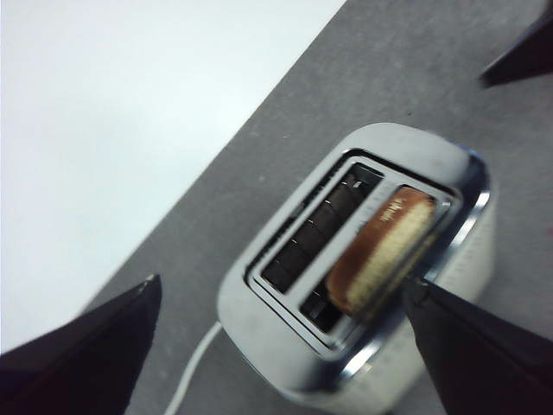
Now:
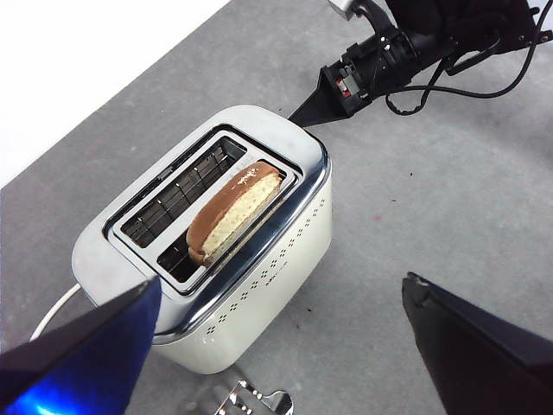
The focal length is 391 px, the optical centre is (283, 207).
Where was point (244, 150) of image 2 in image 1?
[381, 175]
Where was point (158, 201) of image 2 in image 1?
[294, 241]
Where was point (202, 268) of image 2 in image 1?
[348, 317]
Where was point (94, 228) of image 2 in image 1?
[236, 274]
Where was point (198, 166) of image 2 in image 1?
[330, 198]
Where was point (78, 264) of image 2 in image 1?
[224, 312]
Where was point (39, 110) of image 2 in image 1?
[178, 153]
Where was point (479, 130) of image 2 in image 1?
out of view
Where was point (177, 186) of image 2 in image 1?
[311, 223]
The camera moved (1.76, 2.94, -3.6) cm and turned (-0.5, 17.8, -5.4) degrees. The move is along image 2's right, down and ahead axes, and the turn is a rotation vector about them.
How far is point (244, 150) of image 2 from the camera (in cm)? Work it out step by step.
Match in image 1: (381, 175)
Lens distortion: small
With the camera's turn undone = (381, 175) rotated by (0.5, -17.8, 5.4) degrees = (260, 176)
Parallax in y = 176 − 150 = 26 px
Pixels from centre = 176 − 207 = -31 px
Depth = (focal length × move down − pixels from centre × move ahead) / parallax = (391 × 2.94 − (-31) × (-3.6)) / 26 = (1149.54 − 111.6) / 26 = 1037.94 / 26 = 39.9 cm
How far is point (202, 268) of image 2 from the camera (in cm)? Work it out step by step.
Match in image 1: (348, 317)
Lens distortion: small
With the camera's turn undone = (348, 317) rotated by (0.5, -17.8, 5.4) degrees = (215, 313)
Parallax in y = 313 − 268 = 45 px
Pixels from centre = 313 − 207 = 106 px
Depth = (focal length × move down − pixels from centre × move ahead) / parallax = (391 × 2.94 − 106 × (-3.6)) / 45 = (1149.54 − (-381.6)) / 45 = 1531.14 / 45 = 34.0 cm
